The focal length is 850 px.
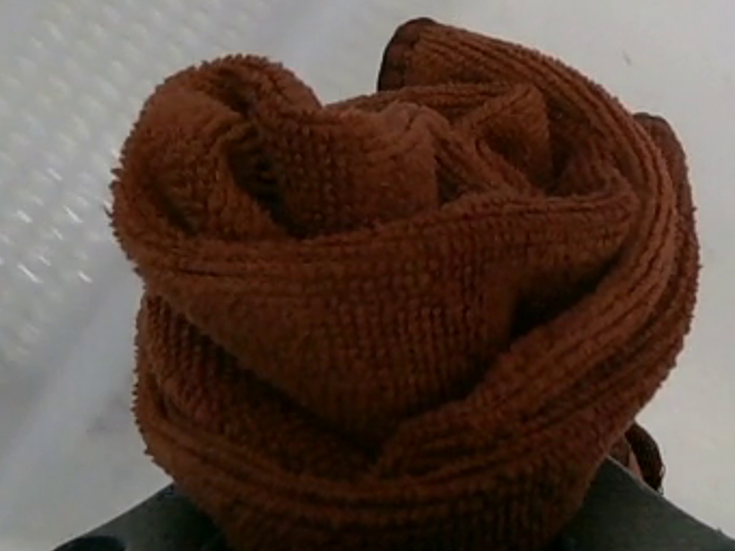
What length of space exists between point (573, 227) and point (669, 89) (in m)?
0.335

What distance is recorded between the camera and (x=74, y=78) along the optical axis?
1.191 feet

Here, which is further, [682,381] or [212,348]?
[682,381]

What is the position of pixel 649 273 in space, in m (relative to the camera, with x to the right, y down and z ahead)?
(0.032, 0.000, 0.092)

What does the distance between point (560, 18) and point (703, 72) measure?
0.076 meters

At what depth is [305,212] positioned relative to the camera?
0.082 meters

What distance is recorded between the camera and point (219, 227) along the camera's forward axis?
0.268 feet

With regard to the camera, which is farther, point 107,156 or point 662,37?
point 662,37

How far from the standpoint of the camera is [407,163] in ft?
0.277

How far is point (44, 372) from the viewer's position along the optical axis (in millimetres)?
354

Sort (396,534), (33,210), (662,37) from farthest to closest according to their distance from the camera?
(662,37), (33,210), (396,534)

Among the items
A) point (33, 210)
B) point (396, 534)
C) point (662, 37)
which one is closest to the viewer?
point (396, 534)

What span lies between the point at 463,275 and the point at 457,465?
1.8cm

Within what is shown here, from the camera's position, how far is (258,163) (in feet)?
0.272

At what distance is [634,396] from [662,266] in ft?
0.051

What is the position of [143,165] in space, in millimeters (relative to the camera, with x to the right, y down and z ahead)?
(-22, -11, 86)

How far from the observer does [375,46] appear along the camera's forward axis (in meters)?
0.376

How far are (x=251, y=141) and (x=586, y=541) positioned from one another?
0.048 m

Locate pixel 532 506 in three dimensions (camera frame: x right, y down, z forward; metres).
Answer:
(0.016, 0.022, 0.079)

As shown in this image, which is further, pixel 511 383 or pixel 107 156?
pixel 107 156

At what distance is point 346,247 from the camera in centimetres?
7.8

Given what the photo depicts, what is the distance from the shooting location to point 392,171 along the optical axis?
8.3 centimetres

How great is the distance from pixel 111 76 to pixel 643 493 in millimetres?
327
